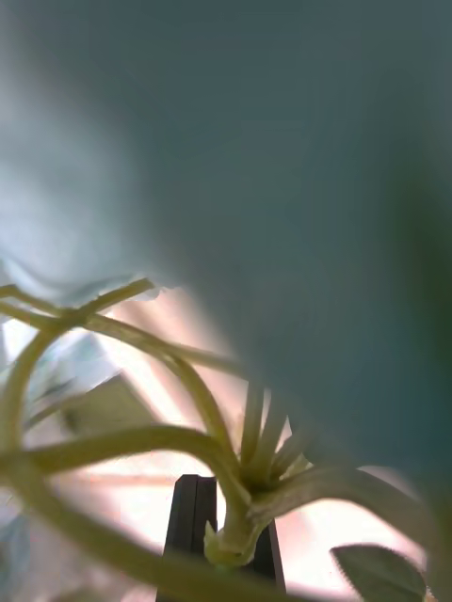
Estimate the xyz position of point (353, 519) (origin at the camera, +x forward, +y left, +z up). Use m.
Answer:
(0.300, -0.106, -0.180)

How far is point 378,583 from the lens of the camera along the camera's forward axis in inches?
11.57

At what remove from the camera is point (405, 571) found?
0.296 meters

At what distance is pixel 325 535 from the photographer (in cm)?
30.4

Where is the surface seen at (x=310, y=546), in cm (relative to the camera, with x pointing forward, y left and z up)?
(30.6, -7.2, -20.6)

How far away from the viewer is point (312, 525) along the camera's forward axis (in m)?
0.304

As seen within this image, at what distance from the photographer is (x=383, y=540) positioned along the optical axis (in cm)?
29.9

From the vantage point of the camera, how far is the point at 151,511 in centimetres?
31.1

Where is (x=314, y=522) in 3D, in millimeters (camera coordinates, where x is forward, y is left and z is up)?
(304, -75, -184)

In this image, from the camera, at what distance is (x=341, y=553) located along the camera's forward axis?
30.2cm

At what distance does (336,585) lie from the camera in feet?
1.007

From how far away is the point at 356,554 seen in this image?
0.300 metres
